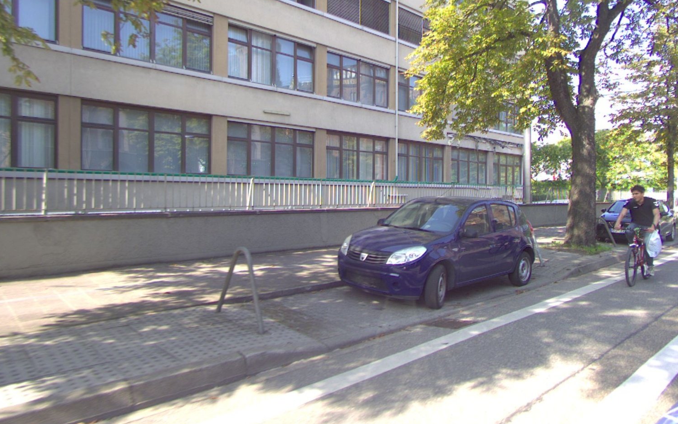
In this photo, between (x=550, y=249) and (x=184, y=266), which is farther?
(x=550, y=249)

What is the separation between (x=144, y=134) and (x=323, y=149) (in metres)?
9.03

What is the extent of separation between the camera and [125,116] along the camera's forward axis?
1682cm

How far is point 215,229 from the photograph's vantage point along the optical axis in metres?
9.18

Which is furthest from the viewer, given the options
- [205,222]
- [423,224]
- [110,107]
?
[110,107]

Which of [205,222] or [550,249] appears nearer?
[205,222]

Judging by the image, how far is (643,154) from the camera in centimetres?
4448

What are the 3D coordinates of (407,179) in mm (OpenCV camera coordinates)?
(4214, -1961, 28102)

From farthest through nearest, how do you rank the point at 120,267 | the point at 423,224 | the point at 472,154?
the point at 472,154 > the point at 120,267 > the point at 423,224

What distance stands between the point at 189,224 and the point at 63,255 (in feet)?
7.35

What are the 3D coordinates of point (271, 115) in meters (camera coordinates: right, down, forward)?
(-3.16, -4.35, 20.81)

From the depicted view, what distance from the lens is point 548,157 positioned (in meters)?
52.4

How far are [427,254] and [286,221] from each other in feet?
15.8

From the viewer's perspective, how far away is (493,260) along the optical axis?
7.36 metres

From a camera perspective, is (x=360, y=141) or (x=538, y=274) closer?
(x=538, y=274)

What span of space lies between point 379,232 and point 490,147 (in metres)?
30.2

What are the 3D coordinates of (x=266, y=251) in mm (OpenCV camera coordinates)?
(-1633, 842, 10094)

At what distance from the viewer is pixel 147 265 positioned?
805cm

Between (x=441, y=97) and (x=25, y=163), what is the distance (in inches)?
541

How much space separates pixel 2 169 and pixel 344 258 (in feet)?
42.8

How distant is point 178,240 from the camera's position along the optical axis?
8607 millimetres

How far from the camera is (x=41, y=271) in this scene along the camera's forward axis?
23.2 ft

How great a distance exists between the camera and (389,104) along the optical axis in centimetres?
2684
